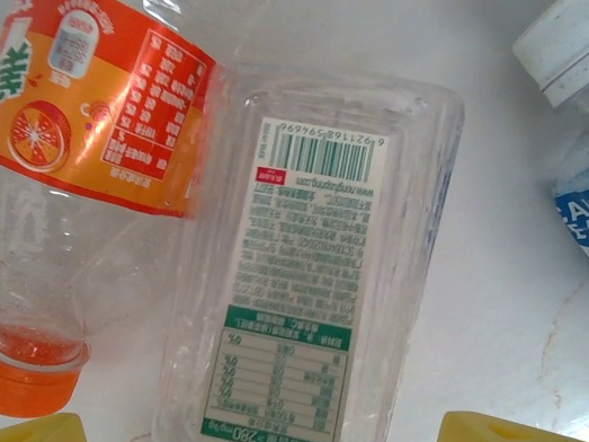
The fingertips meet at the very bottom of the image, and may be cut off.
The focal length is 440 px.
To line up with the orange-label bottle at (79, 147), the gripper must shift left.
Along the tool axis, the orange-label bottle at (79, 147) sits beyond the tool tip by 3 cm.
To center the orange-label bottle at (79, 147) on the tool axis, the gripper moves 4 cm left and 5 cm up.
